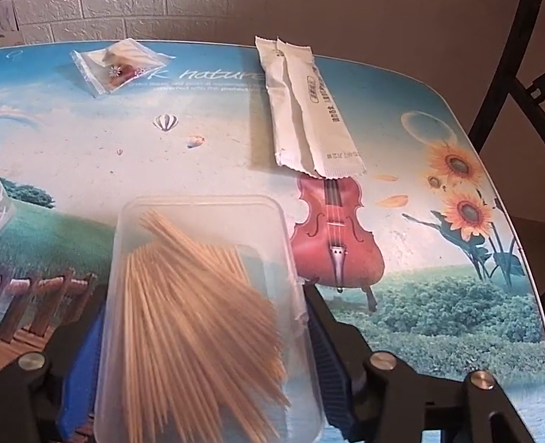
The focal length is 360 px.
Q1. What distance separates the point at (190,354) from the camera? Use a full sentence.
A1. The point at (190,354) appears at a camera distance of 101mm.

Q2. Judging from the image, how far is the point at (377,63) from the point at (30,285)? Use a full sentence.
A2. The direct distance between the point at (377,63) and the point at (30,285) works out to 710mm.

Q3. How far does the camera sit from the point at (455,228)? Use a full sentence.
A3. The point at (455,228) has a depth from the camera of 186mm.

Q4. Could you estimate how far the point at (30,285) is from the camera? Use a full sentence.
A4. The z-distance from the camera to the point at (30,285) is 127mm.

Q5. Estimate the camera's range to the point at (365,375). Use a full sentence.
A5. The point at (365,375) lies at roughly 80mm from the camera.

Q6. Farther one, the point at (377,63) or the point at (493,164)? Use a full sentence.
A6. Out of the point at (377,63) and the point at (493,164), the one further from the camera is the point at (493,164).

Q7. distance camera the point at (130,328)
Use a full sentence.
A7. The distance from the camera to the point at (130,328) is 101mm.

